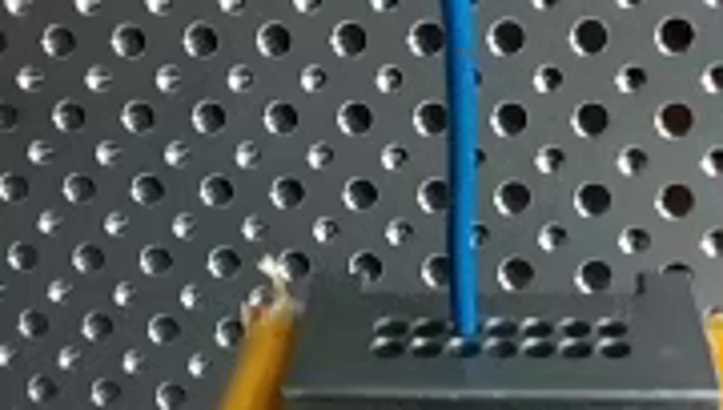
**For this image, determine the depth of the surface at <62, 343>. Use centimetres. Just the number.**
35.5

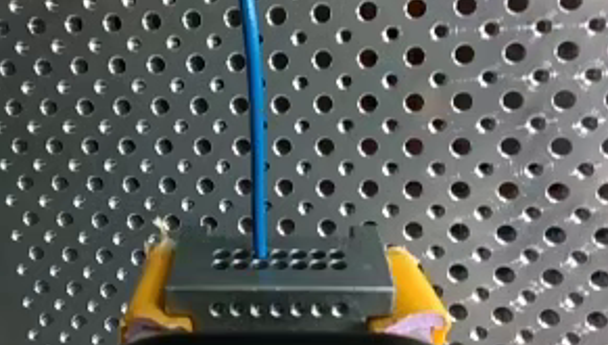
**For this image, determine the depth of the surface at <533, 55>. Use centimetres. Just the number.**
26.7

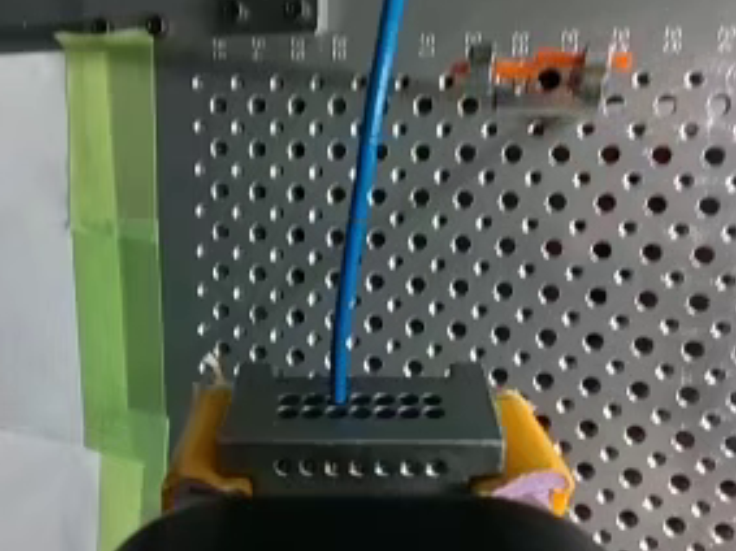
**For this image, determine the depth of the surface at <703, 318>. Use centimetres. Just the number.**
33.6

